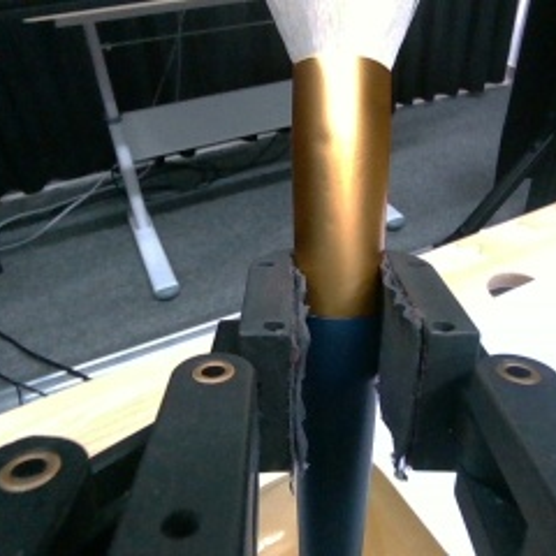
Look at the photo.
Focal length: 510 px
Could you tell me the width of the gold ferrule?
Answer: 1.7cm
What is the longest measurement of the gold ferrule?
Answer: 4.4cm
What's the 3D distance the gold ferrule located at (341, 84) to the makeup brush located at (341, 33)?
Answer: 0.9cm
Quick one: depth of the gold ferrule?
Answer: 8.5cm
